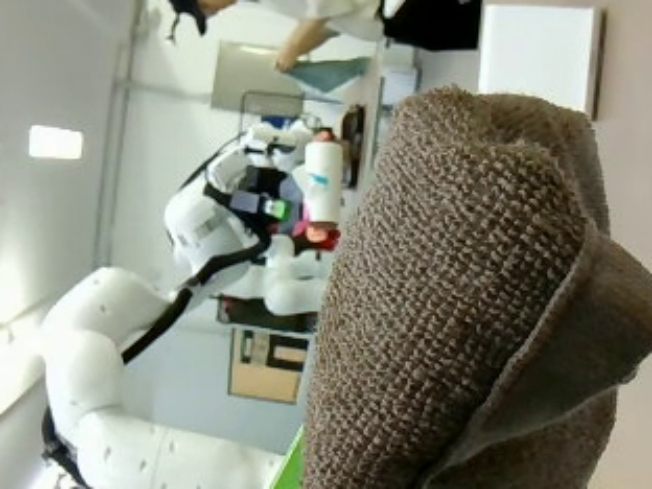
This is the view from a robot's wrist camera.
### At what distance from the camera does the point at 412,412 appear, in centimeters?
About 10.2 centimeters from the camera.

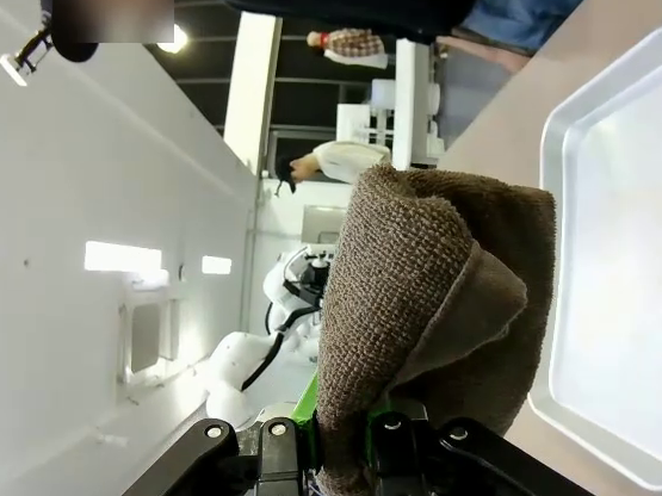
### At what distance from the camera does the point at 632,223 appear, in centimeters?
About 33.2 centimeters from the camera.

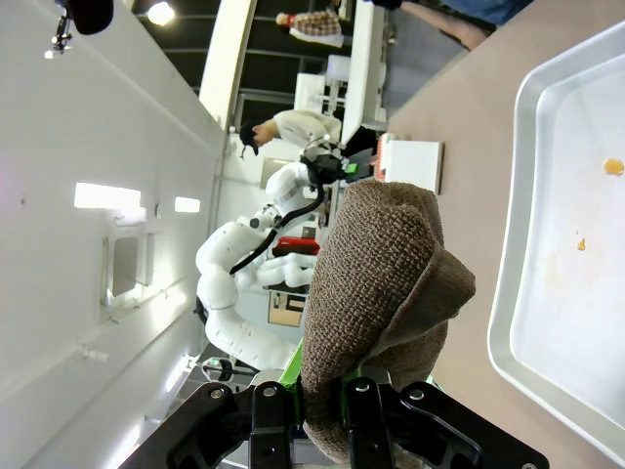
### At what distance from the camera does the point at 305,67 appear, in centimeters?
About 588.0 centimeters from the camera.

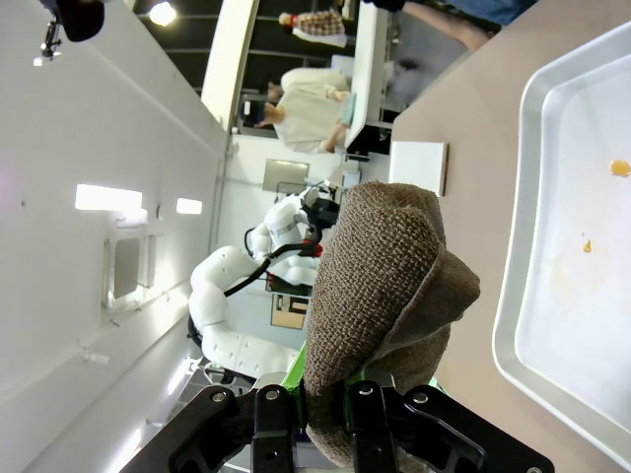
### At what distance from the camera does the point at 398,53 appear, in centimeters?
About 375.3 centimeters from the camera.

